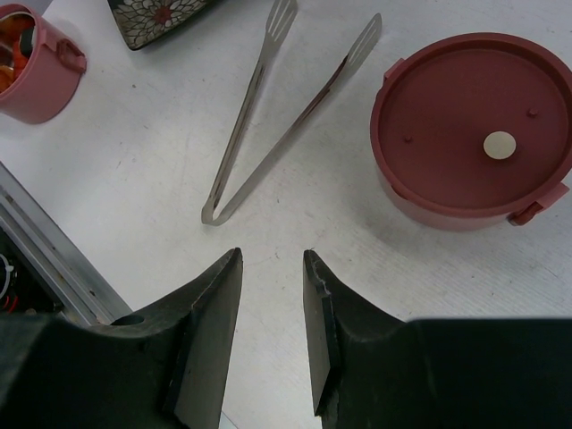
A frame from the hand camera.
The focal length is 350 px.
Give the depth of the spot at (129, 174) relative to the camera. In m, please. Its depth is about 0.439 meters.
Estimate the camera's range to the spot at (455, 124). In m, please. Maybe 0.270 meters.
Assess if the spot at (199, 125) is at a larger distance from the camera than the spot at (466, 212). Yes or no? yes
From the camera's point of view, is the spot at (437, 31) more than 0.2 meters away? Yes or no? yes
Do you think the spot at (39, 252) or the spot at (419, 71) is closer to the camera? The spot at (419, 71) is nearer the lens.
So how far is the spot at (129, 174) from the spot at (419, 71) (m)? I'd say 0.350 meters.
